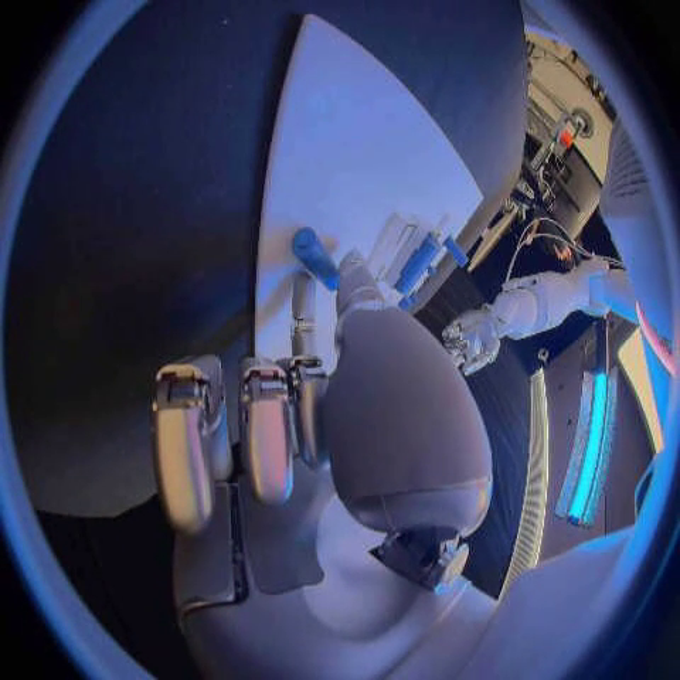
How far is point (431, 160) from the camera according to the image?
0.114 meters

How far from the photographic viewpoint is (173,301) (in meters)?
0.075

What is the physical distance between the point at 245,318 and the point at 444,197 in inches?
8.57

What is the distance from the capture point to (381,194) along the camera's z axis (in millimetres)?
115

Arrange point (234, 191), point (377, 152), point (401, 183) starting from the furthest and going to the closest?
point (401, 183) → point (377, 152) → point (234, 191)

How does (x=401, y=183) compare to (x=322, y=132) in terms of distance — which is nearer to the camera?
(x=322, y=132)

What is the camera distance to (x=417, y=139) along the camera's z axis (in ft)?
0.304

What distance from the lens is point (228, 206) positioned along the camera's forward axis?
6.6 centimetres

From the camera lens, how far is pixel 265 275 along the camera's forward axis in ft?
0.342

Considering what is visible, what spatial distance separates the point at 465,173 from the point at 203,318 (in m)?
0.272

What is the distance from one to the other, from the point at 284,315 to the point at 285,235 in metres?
0.059

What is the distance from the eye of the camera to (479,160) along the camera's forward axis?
5.94 inches

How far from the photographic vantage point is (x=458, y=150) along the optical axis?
0.394ft

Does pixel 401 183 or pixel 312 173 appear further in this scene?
pixel 401 183

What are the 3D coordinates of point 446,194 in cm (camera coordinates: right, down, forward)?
(12.3, -12.8, 16.5)

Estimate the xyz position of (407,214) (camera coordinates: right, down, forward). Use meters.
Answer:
(0.065, -0.091, 0.151)

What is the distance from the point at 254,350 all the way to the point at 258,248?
0.267ft

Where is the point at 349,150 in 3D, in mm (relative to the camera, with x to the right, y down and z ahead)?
(7, -77, 79)

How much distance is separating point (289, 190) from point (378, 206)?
73mm

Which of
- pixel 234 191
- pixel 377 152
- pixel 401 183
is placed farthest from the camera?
pixel 401 183

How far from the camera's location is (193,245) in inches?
2.61

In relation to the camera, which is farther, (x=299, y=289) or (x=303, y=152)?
(x=299, y=289)

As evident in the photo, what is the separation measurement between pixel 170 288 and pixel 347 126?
104 mm
